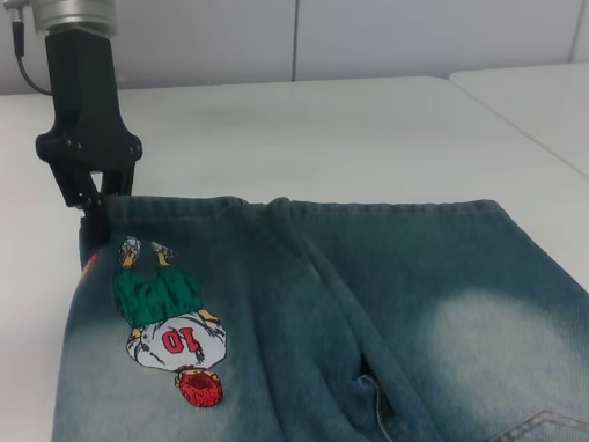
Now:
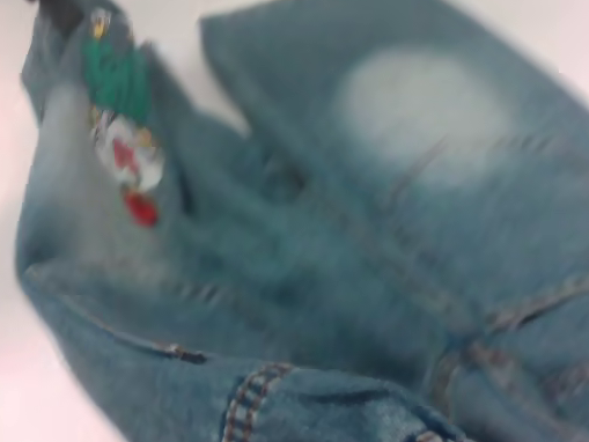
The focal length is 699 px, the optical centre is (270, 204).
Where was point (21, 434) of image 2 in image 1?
out of view
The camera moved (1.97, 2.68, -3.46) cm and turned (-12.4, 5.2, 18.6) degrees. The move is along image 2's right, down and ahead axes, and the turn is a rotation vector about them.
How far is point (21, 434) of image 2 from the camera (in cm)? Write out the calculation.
Same point in image 1: out of view, so can't triangulate
Depth ≈ 34.0 cm
